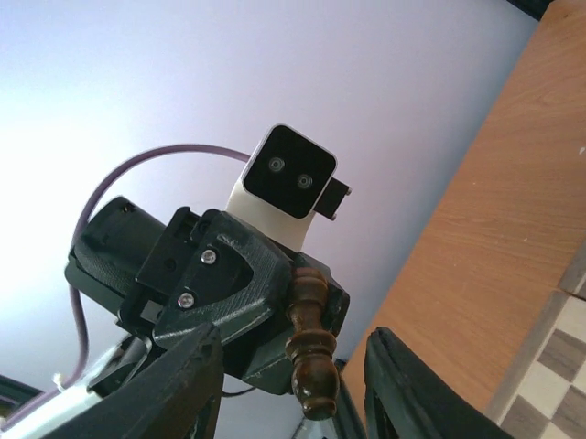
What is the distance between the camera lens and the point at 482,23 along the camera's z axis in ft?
2.04

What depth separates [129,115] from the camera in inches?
23.31

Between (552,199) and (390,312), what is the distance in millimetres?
286

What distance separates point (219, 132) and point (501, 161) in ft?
1.42

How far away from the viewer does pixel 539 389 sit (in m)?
0.27

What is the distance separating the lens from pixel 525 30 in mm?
628

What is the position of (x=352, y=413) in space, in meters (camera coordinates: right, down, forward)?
(0.089, 0.288, 0.522)

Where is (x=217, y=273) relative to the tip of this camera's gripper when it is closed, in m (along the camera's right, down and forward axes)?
(-0.035, -0.008, 0.063)

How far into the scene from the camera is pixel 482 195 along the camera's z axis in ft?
1.62

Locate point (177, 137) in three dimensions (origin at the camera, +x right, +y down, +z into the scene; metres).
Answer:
(-0.195, -0.135, 0.603)

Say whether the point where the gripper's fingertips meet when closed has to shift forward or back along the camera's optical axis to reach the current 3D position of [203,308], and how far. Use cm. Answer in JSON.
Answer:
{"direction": "forward", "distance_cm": 3.9}

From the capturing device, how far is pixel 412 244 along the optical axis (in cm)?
65.6

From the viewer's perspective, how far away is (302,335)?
93 mm

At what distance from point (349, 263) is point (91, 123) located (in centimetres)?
50.3

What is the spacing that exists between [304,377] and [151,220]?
197mm

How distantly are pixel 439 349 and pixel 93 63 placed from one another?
0.66m

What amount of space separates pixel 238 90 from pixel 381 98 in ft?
0.81

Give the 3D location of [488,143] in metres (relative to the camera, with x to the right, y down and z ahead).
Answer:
(0.299, -0.114, 0.542)

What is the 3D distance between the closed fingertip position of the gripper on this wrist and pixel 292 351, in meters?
0.003

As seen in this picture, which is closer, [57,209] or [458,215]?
[458,215]

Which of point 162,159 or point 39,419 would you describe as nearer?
point 39,419

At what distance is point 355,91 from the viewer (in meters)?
0.62

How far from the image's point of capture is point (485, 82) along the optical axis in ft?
2.08

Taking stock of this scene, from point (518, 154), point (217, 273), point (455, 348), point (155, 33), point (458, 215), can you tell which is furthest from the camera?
point (155, 33)

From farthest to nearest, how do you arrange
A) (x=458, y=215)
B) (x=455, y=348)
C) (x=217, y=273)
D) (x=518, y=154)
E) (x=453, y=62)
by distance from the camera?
(x=453, y=62) → (x=458, y=215) → (x=518, y=154) → (x=455, y=348) → (x=217, y=273)

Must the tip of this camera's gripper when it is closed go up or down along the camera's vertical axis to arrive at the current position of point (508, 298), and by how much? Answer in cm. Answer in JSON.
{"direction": "down", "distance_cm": 5.0}

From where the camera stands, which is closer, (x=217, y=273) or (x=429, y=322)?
(x=217, y=273)
